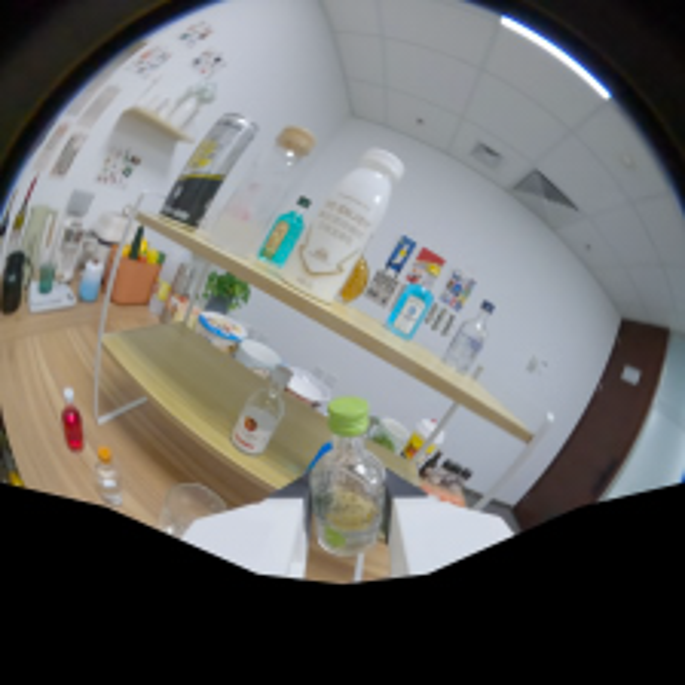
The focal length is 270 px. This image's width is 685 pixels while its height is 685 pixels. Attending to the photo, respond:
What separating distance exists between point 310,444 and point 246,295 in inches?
52.02

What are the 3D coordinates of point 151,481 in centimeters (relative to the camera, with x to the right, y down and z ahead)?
(-27.2, 19.6, 26.6)

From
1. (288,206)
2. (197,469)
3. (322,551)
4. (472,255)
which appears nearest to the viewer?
(322,551)

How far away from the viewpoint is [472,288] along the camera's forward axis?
188.4cm

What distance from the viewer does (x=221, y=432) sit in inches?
9.92

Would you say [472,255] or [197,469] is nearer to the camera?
[197,469]

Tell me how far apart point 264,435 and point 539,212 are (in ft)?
8.434

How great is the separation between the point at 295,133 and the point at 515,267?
7.297 ft

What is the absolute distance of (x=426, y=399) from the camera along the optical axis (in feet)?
6.762

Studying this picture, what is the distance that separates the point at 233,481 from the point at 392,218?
201.5 cm

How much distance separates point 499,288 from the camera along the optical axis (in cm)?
185.2

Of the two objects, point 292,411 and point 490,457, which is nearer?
point 292,411

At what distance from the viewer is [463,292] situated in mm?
1898

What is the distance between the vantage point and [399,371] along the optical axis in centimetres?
205.2

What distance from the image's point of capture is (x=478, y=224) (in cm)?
179.9

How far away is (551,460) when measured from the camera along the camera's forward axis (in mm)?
1986

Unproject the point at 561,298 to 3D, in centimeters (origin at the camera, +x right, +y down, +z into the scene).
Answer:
(196.8, -41.8, 176.6)

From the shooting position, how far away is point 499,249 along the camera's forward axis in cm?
180.3

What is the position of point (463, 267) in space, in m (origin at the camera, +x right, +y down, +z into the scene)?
(0.937, -0.598, 1.871)

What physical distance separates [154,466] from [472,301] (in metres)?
2.129

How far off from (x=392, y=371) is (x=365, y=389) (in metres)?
0.265

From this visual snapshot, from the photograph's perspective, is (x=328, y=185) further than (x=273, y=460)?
Yes

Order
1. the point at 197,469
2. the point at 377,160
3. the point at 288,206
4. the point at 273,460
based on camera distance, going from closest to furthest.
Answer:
the point at 377,160
the point at 273,460
the point at 197,469
the point at 288,206
